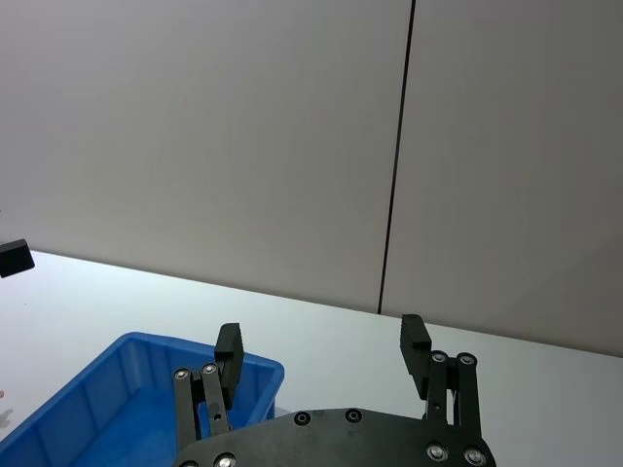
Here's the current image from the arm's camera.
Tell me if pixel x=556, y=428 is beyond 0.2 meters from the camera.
Yes
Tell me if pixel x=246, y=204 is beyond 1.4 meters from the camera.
No
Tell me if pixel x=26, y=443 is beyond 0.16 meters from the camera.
Yes
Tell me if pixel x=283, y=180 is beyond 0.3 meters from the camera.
Yes
